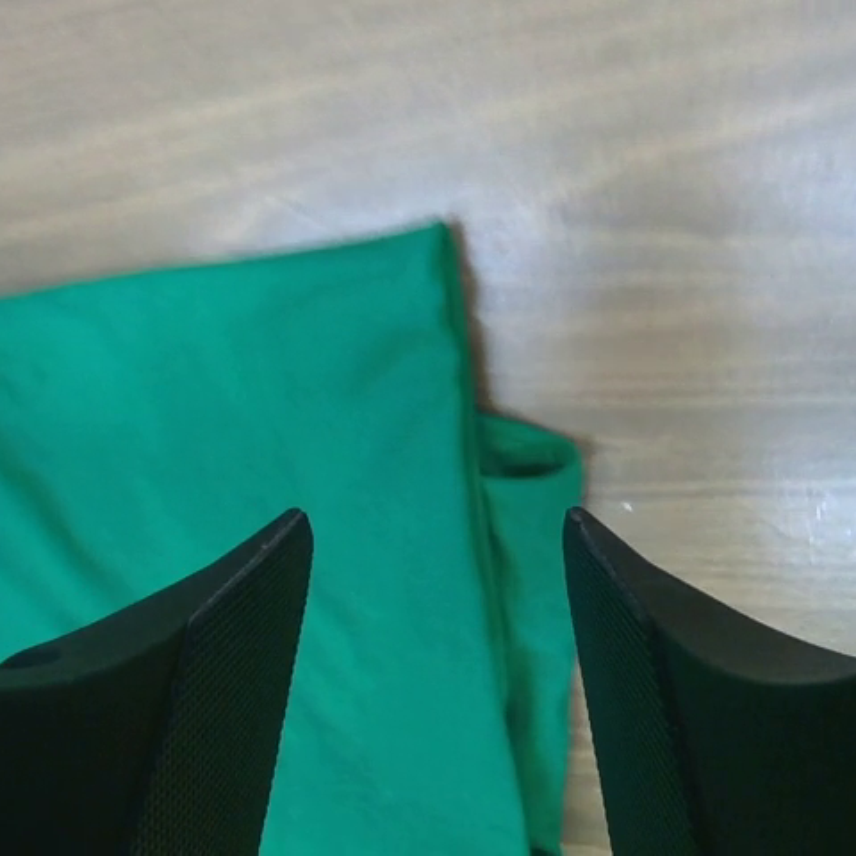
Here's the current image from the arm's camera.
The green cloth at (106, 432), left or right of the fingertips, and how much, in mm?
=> 129 mm to the left
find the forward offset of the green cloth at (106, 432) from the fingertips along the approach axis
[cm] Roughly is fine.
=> 9 cm
